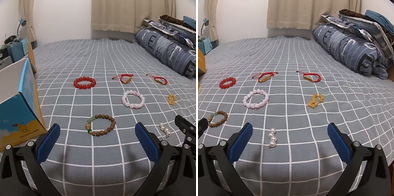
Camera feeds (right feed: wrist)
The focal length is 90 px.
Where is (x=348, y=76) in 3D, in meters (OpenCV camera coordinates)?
(0.254, -0.104, 0.388)

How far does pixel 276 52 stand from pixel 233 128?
64.0 centimetres

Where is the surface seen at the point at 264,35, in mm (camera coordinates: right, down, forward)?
(-408, -825, 968)

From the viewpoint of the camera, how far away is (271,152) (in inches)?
5.44

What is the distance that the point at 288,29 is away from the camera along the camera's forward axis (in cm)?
94.9

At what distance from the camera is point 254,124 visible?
0.18 meters

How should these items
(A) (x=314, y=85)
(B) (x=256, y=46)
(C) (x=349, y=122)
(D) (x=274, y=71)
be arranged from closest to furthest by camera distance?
(C) (x=349, y=122)
(A) (x=314, y=85)
(D) (x=274, y=71)
(B) (x=256, y=46)

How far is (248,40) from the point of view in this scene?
0.90m

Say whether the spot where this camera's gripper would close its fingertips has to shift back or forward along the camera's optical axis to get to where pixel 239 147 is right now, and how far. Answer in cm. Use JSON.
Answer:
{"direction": "back", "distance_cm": 6.2}

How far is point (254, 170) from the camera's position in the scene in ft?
0.35

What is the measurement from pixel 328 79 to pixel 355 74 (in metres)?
0.23

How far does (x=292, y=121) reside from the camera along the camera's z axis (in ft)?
0.66

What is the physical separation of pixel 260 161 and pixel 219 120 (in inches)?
5.80

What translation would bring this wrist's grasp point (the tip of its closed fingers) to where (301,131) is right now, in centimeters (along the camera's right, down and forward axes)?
(1.6, 3.2, 5.3)

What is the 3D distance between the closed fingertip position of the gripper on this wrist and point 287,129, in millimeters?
64

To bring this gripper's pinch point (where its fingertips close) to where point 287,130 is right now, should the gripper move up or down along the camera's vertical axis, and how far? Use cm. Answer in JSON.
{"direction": "down", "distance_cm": 3.0}

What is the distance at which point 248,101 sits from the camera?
231 millimetres

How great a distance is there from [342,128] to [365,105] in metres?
0.14

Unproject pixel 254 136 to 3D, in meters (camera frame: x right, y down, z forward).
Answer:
(-0.082, 0.077, 0.159)

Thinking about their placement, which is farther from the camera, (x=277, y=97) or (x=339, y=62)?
(x=339, y=62)

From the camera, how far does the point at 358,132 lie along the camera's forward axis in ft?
0.58

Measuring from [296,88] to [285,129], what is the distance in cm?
14.9

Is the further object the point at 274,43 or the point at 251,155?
the point at 274,43

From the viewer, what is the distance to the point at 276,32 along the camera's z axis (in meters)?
0.96

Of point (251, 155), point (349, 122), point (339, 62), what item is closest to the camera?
point (251, 155)

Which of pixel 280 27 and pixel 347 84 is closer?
pixel 347 84

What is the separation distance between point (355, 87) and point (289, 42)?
2.697 feet
